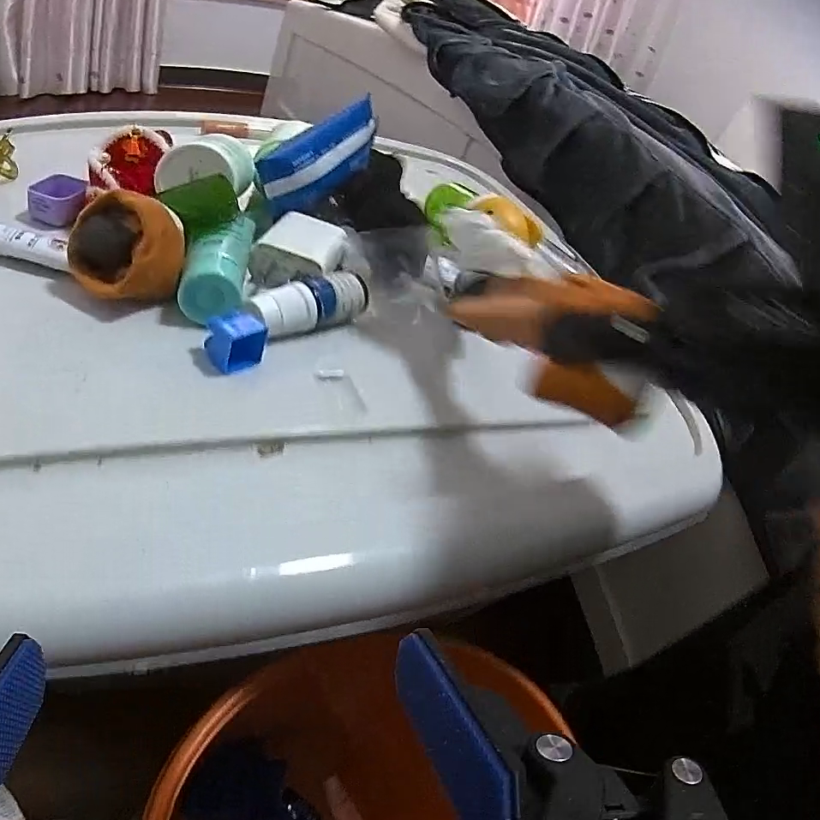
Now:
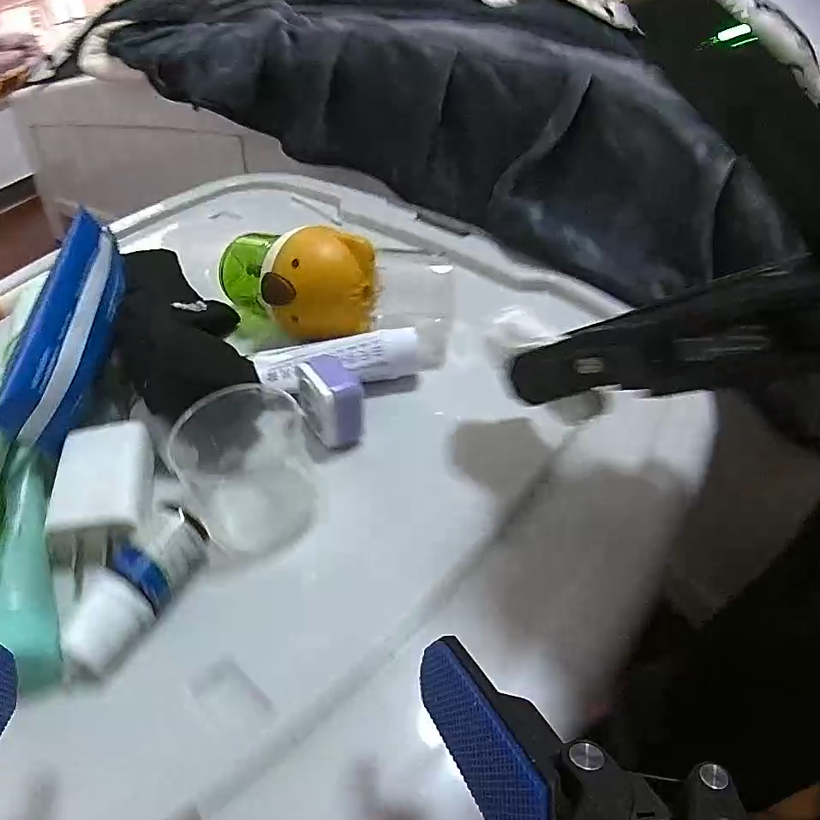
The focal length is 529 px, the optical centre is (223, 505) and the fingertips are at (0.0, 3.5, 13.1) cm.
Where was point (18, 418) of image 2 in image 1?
[271, 175]
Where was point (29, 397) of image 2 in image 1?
[286, 167]
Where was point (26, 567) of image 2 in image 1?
[238, 252]
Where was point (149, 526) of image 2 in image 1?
[335, 276]
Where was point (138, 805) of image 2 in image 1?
[242, 418]
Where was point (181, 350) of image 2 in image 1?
[394, 205]
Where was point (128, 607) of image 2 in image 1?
[305, 304]
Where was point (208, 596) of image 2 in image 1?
[351, 340]
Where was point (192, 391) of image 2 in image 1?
[399, 222]
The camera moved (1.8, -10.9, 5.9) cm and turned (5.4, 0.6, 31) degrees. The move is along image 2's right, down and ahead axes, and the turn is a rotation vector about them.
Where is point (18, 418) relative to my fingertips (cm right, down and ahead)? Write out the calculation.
In image 1: (271, 175)
Lens distortion: too large to triangulate
Depth ≈ 20.1 cm
Right of the camera ≈ -8.3 cm
Down from the camera ≈ -3.5 cm
From the fingertips = (right, down, depth) - fingertips = (-8.3, -3.5, 20.1) - (0.0, 3.5, 13.1) = (-8.3, -7.0, 7.0) cm
Between the fingers? no
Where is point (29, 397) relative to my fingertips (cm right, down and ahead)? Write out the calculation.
In image 1: (286, 167)
Lens distortion: too large to triangulate
Depth ≈ 20.1 cm
Right of the camera ≈ -7.8 cm
Down from the camera ≈ -4.4 cm
From the fingertips = (right, down, depth) - fingertips = (-7.8, -4.4, 20.1) - (0.0, 3.5, 13.1) = (-7.8, -7.9, 7.0) cm
Between the fingers? no
